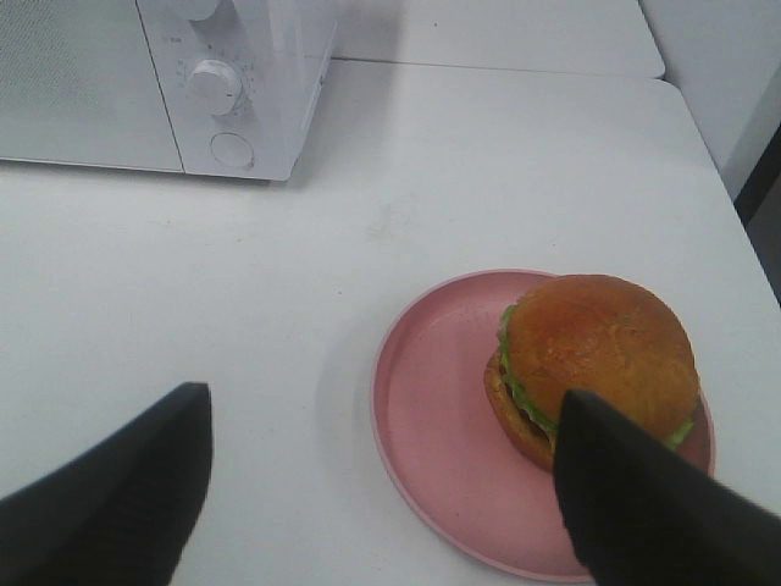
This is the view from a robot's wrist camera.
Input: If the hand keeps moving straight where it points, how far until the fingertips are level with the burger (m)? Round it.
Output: 0.16
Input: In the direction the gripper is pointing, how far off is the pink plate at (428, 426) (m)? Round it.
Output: 0.21
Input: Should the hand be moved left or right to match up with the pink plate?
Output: right
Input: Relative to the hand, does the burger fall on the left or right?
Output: right
